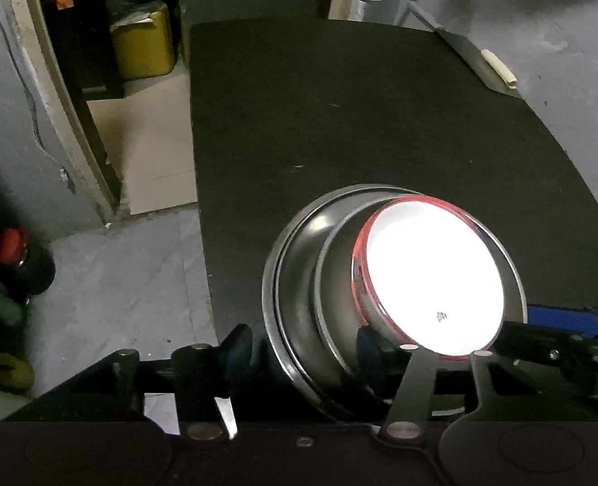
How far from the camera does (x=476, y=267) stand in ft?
0.519

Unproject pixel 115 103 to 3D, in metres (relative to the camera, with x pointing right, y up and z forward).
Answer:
(-0.863, 0.658, 1.337)

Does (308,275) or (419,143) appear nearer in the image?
(308,275)

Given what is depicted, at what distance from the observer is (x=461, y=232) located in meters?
0.166

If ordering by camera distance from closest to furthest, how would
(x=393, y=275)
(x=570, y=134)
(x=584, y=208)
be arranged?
(x=393, y=275) < (x=584, y=208) < (x=570, y=134)

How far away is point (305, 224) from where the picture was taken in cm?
20.2

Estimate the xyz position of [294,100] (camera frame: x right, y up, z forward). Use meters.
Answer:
(-0.005, 0.143, 0.319)

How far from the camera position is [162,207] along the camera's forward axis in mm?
1092

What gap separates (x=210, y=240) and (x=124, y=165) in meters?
1.155

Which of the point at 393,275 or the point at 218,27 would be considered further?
the point at 218,27

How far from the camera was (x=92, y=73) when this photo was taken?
119.8 cm

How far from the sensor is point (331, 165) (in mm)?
279

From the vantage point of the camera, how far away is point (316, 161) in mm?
280

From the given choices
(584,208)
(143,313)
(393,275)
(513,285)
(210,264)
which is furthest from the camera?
(143,313)

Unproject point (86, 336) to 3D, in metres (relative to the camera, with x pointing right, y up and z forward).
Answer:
(-0.645, -0.277, 0.857)

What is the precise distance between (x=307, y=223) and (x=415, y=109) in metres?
0.231

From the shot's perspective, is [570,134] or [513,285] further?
[570,134]

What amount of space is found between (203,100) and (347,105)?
145 millimetres

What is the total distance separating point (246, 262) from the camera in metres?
0.227

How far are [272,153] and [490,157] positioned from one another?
0.772 feet

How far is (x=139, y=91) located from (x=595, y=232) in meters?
1.720

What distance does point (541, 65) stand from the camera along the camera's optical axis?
35.8 cm

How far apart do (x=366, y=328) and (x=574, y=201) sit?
0.364m
